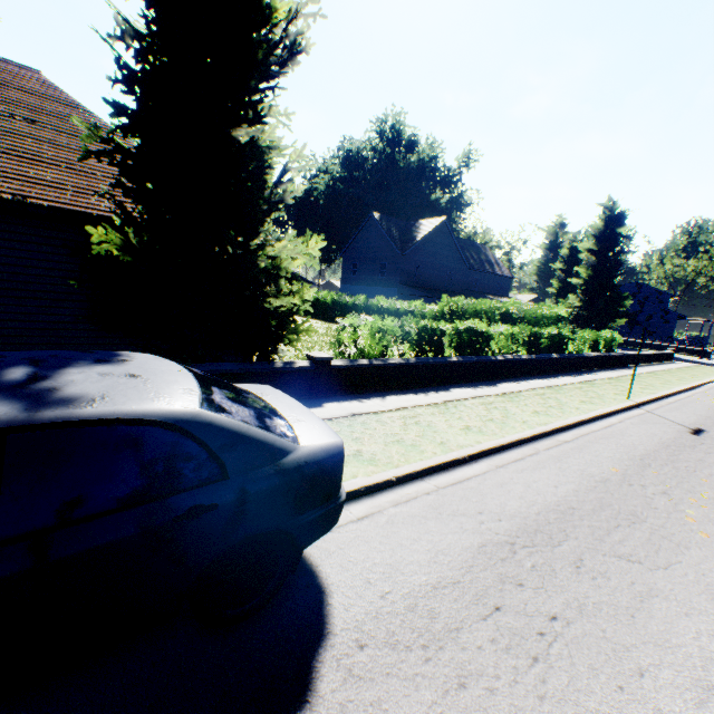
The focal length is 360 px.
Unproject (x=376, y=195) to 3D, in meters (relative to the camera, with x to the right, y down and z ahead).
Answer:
(2.64, -21.76, 48.19)

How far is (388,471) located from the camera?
471 centimetres

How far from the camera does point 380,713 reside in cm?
205

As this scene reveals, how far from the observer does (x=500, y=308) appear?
19375mm

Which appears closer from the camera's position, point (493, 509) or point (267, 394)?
point (267, 394)

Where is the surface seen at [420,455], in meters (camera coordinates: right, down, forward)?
(0.94, 1.46, 5.30)

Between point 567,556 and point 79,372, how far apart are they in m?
4.50

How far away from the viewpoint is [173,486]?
2068 mm

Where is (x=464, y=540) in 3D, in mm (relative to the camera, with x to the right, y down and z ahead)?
(1102, 1879, 3654)

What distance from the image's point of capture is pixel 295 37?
6891 mm

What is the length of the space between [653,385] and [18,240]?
66.6 ft

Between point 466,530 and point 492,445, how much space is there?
2.47 m

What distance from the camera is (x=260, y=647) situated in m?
2.35

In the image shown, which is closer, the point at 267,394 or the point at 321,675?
the point at 321,675

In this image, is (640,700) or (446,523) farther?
(446,523)

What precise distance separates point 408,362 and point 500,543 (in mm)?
5958

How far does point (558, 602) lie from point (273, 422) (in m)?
2.80

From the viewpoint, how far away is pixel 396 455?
521 cm

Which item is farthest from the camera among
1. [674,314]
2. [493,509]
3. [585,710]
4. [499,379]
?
[674,314]

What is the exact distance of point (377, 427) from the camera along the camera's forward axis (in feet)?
20.5

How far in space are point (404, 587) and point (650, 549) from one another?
9.48ft

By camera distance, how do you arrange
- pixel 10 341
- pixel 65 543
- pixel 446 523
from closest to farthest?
1. pixel 65 543
2. pixel 446 523
3. pixel 10 341

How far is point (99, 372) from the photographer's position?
2.32 meters
